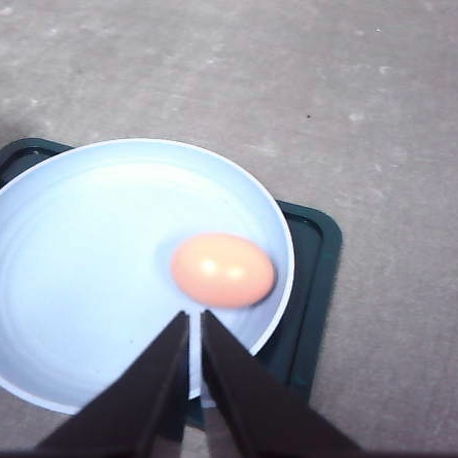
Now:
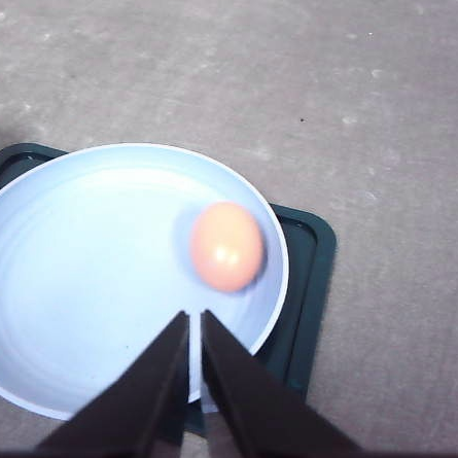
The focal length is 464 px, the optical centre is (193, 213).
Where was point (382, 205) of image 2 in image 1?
[388, 202]
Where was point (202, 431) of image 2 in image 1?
[202, 425]
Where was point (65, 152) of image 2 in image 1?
[70, 147]
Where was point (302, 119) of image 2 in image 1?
[308, 116]
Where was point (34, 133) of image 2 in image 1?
[40, 128]
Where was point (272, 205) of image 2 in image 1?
[278, 201]
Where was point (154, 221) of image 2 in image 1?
[160, 217]
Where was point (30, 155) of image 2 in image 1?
[36, 150]
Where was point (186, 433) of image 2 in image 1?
[187, 428]
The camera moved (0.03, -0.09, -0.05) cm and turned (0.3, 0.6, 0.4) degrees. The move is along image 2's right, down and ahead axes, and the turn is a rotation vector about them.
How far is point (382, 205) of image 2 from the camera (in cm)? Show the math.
In image 1: (388, 202)
Lens distortion: small
Corrected for the turn = (388, 202) rotated by (-0.3, -0.6, -0.4) degrees = (382, 203)
Shift in y = 203 − 205 = -2 px, too small to triangulate
Depth by eye ≈ 34.1 cm
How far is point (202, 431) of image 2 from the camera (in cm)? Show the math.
In image 1: (202, 425)
Lens distortion: small
Corrected for the turn = (202, 425) rotated by (-0.3, -0.6, -0.4) degrees = (199, 428)
Shift in x = 199 − 202 = -3 px, too small to triangulate
Depth by eye ≈ 23.7 cm
